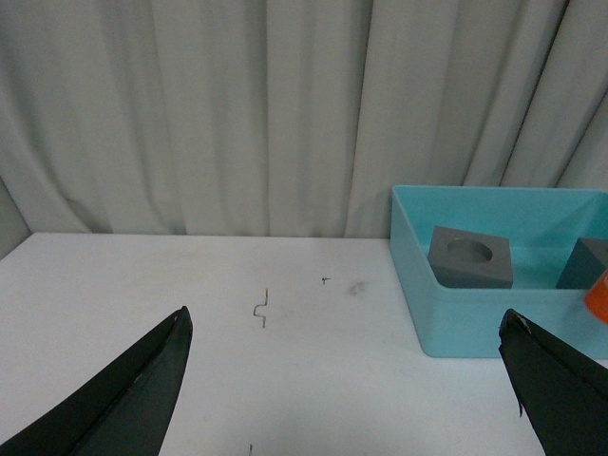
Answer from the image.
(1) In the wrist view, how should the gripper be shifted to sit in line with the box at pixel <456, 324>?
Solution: 5.6 inches to the right and 7.7 inches down, roughly.
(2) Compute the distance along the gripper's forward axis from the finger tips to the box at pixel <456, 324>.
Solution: I'd say 7.9 inches.
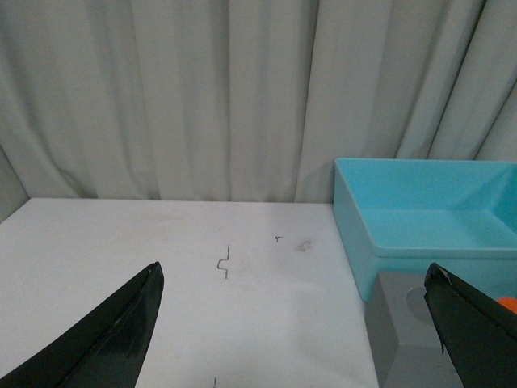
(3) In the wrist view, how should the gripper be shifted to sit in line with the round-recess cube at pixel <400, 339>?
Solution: 4.5 inches to the right and 6.9 inches down, roughly.
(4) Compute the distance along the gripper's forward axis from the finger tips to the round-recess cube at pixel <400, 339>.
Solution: I'd say 4.0 inches.
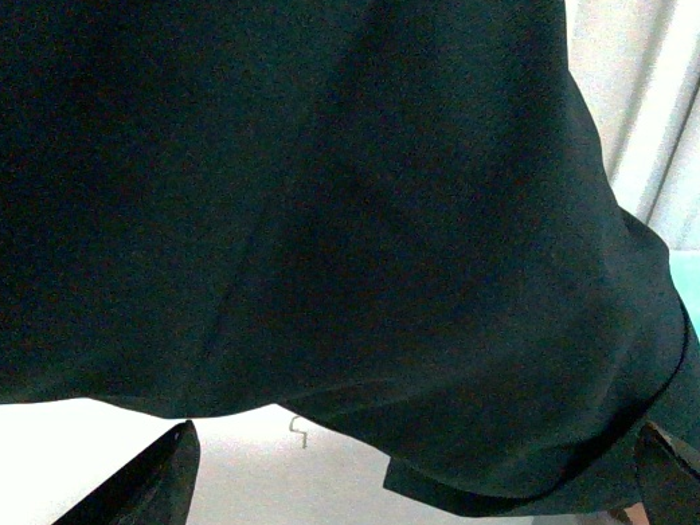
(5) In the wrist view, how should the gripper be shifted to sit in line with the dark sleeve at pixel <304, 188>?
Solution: 0.7 inches to the left and 1.8 inches up, roughly.
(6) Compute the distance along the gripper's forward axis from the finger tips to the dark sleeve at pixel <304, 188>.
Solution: I'd say 0.2 inches.
